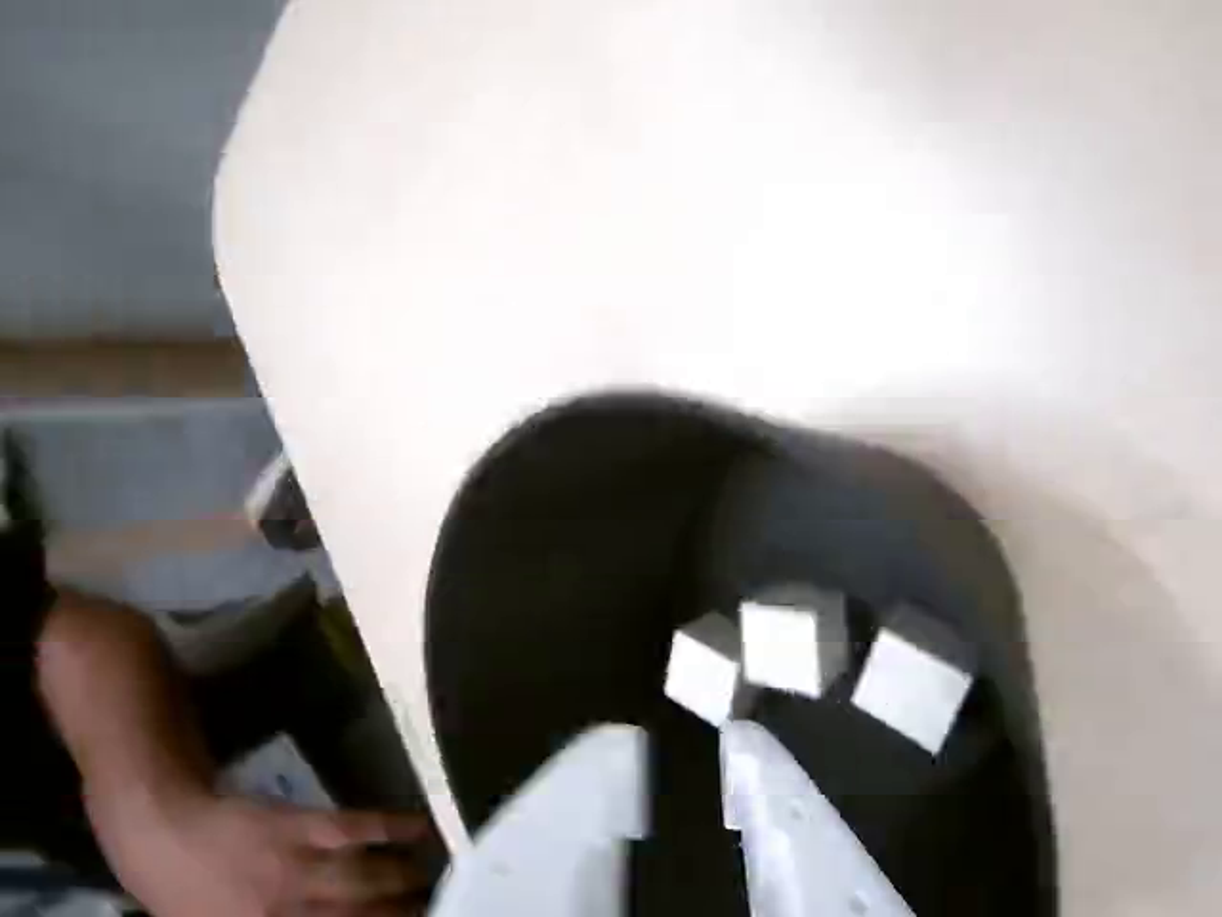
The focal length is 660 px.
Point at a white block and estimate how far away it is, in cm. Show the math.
Location: (913, 686)
Opposite edges: (890, 725), (946, 627)
Span in the image = √((946 − 890)² + (725 − 627)²) = 113 px
Actual span ≈ 3.0 cm
Distance from the camera = focal length × actual span ÷ span in the image = 660 × 3.0 ÷ 113 = 17.5 cm
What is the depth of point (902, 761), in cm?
18.9
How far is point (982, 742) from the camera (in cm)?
17.5
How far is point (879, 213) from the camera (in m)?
0.18
